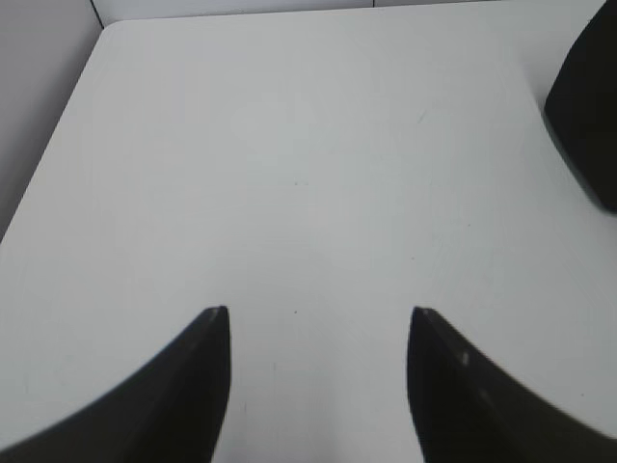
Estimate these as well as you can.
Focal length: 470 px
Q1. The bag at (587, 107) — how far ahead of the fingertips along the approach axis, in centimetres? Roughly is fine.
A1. 34

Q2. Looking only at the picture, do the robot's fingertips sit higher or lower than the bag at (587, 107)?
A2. lower

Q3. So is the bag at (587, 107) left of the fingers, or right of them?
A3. right

